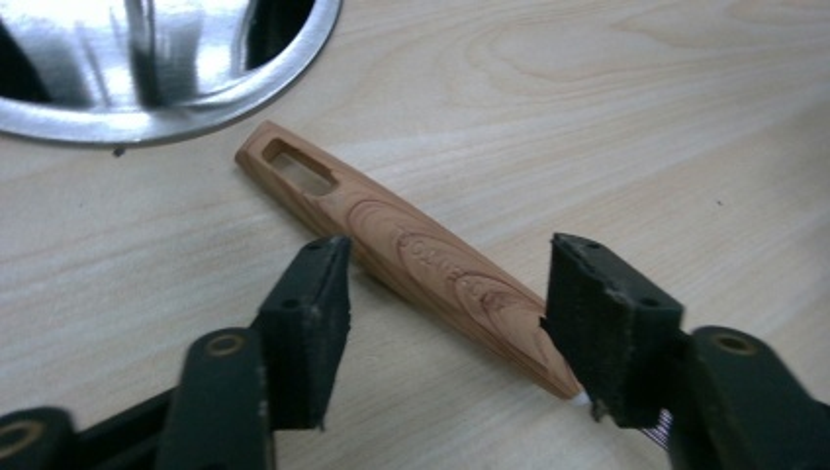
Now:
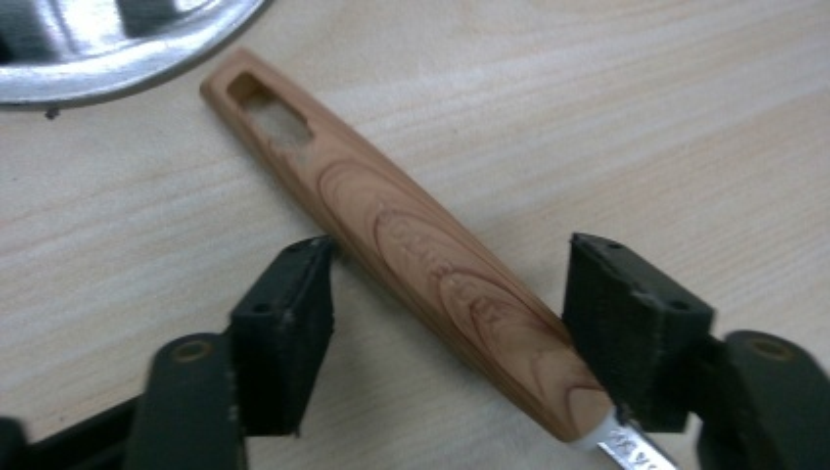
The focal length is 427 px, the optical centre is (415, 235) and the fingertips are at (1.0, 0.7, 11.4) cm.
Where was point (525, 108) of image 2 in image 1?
[497, 161]
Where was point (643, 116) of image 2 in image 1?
[581, 170]
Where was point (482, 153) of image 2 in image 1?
[468, 194]
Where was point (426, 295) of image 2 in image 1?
[444, 295]
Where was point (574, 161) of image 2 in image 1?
[536, 202]
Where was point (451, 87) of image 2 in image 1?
[441, 144]
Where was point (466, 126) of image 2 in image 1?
[455, 173]
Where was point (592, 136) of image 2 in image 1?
[547, 183]
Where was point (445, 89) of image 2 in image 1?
[437, 145]
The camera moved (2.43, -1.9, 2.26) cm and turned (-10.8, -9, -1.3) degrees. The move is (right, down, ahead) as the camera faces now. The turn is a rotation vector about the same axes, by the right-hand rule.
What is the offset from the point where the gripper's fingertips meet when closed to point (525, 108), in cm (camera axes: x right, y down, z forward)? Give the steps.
Same point in image 1: (497, 161)
Lens distortion: small
With the camera's turn undone = (497, 161) rotated by (10.8, 9, 1.3) degrees = (579, 71)
Disparity in x = 579 - 525 = 54 px
Pixels from centre = 579 - 415 = 164 px
Depth = (focal length · move right - pixels from centre · move ahead) / disparity = (427 · 2.43 - 164 · 2.26) / 54 = (1037.61 - 370.64) / 54 = 666.97 / 54 = 12.4 cm
Right of the camera = (x - centre x) · depth / focal length = (525 - 415) · 12.4 / 427 = 3.2 cm
Down from the camera = (y - centre y) · depth / focal length = (108 - 235) · 12.4 / 427 = -3.7 cm
From the fingertips = (right, down, depth) - fingertips = (3.2, -3.7, 12.4) - (1.0, 0.7, 11.4) = (2.2, -4.4, 1.0) cm
If I closed now, would that point be between the fingertips? no
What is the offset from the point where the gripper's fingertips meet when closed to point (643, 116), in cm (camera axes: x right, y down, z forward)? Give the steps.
Same point in image 1: (581, 170)
Lens distortion: small
With the camera's turn undone = (581, 170) rotated by (10.8, 9, 1.3) degrees = (678, 80)
Disparity in y = 80 - 116 = -36 px
Pixels from centre = 80 - 235 = -155 px
Depth = (focal length · move down - pixels from centre · move ahead) / disparity = (427 · (-1.9) - (-155) · 2.26) / (-36) = (-811.3 - (-350.3)) / (-36) = -461 / (-36) = 12.8 cm
Right of the camera = (x - centre x) · depth / focal length = (643 - 415) · 12.8 / 427 = 6.8 cm
Down from the camera = (y - centre y) · depth / focal length = (116 - 235) · 12.8 / 427 = -3.6 cm
From the fingertips = (right, down, depth) - fingertips = (6.8, -3.6, 12.8) - (1.0, 0.7, 11.4) = (5.8, -4.3, 1.4) cm
If I closed now, would that point be between the fingertips? no
